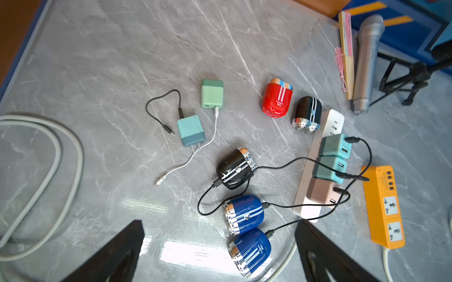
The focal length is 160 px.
How far off is the white power strip at (332,119) from the hand's fingertips? No need to be exact.
35 cm.
How far off is the black shaver at (236,172) from the hand's fingertips? No need to be exact.
18 cm.
How far off is the red shaver at (276,100) from the hand's fingertips? No need to be exact.
27 cm.
